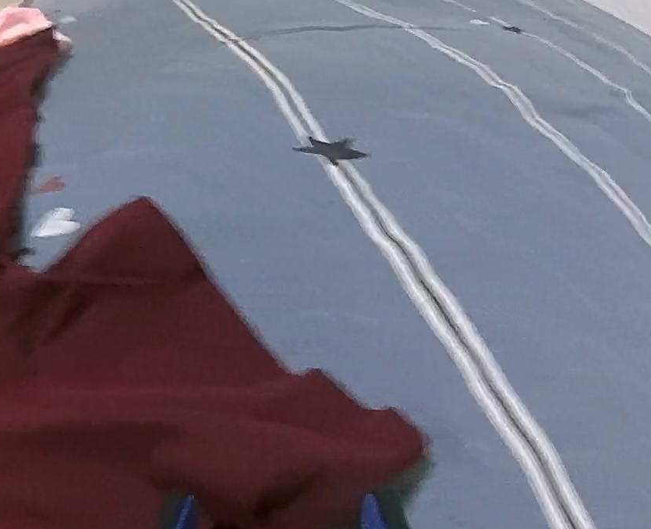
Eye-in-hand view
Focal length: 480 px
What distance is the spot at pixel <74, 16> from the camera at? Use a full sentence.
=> The distance from the camera to the spot at pixel <74, 16> is 61.7 cm.
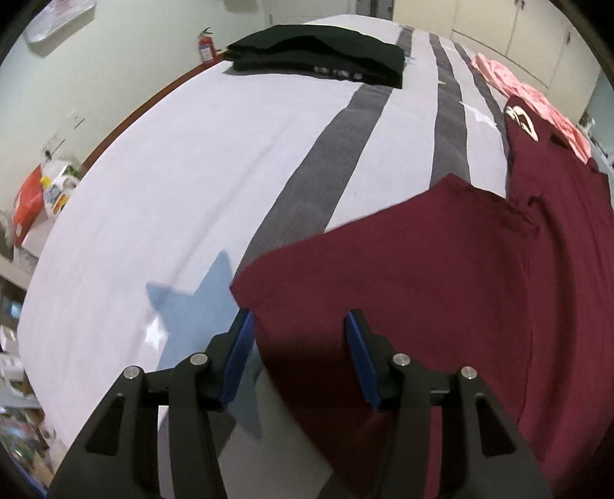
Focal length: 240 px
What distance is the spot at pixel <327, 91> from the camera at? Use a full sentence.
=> The distance from the camera to the spot at pixel <327, 91> is 23.2 cm.
